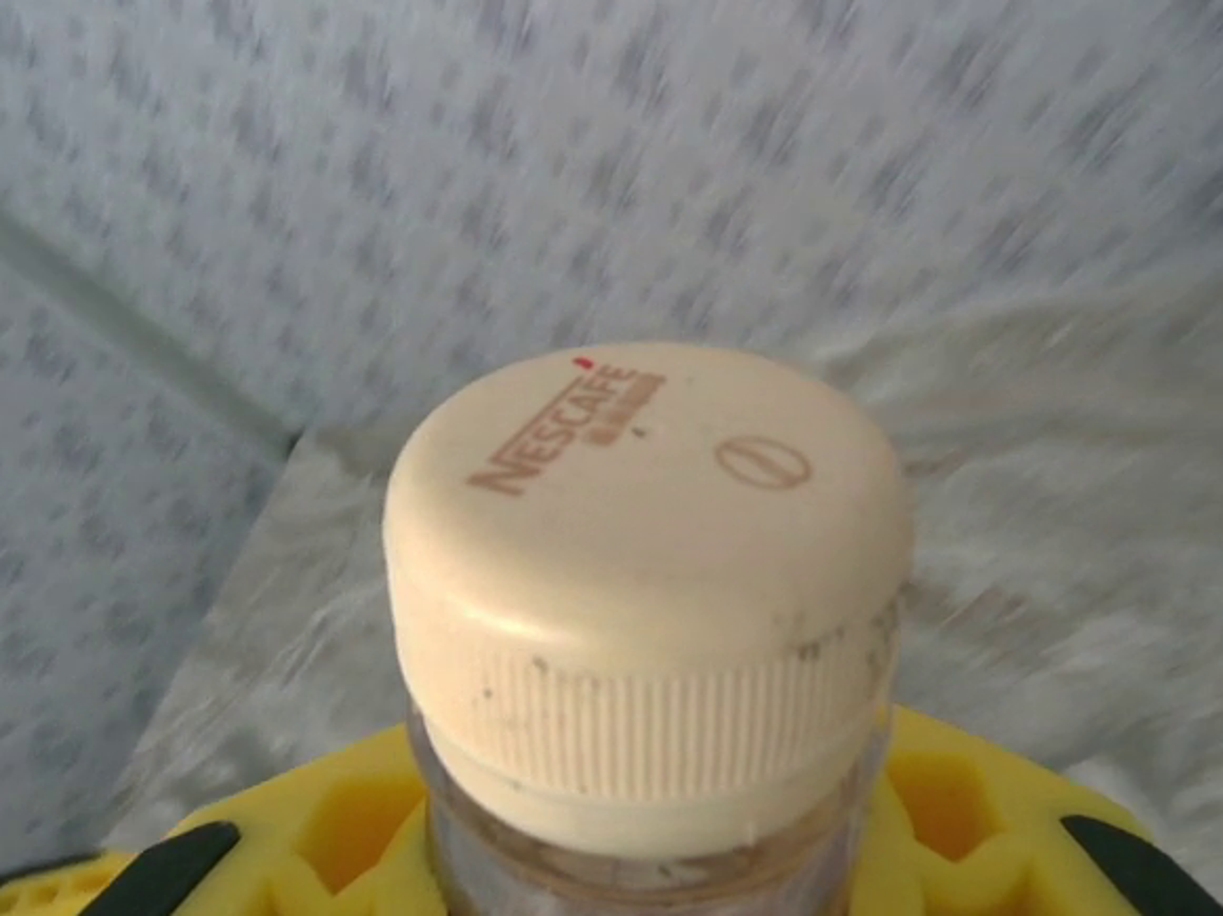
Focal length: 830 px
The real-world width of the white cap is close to 3.2 cm.
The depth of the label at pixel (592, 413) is 6.4 cm.
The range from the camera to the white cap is 5.0 cm.
